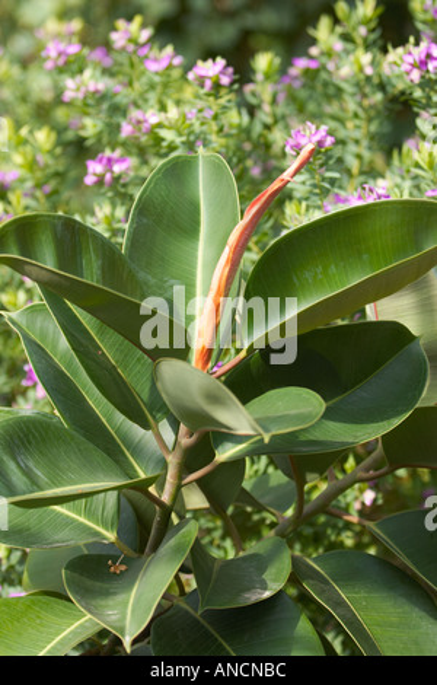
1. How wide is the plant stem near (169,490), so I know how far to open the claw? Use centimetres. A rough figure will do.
I'd estimate 1 centimetre.
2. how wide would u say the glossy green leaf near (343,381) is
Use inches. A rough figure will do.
About 3 inches across.
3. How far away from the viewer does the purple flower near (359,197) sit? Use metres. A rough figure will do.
That's 1.16 metres.
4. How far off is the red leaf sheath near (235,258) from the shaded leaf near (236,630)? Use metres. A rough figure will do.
The distance is about 0.26 metres.
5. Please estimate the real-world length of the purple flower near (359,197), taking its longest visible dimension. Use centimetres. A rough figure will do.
around 6 centimetres
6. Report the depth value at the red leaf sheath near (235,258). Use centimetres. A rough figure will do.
It's 87 centimetres away.
